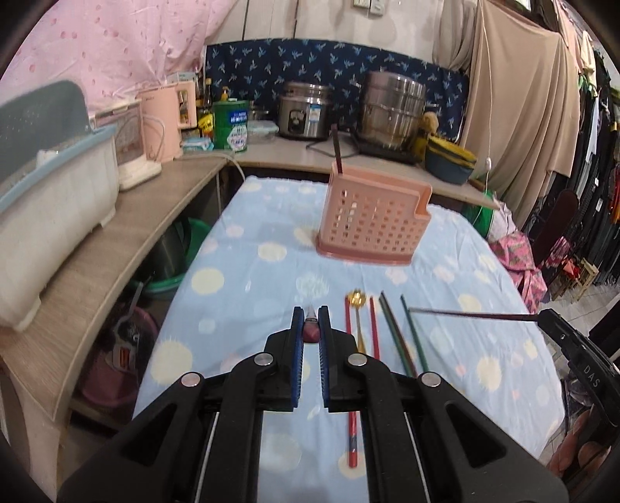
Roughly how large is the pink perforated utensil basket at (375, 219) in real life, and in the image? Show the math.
Actual size: about 15.8 cm
Edge pixels: (366, 262), (385, 173)
Size in the image = sqrt((385 - 366)^2 + (262 - 173)^2) = 91 px
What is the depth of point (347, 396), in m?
0.06
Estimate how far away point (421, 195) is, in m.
0.40
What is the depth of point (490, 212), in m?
0.88
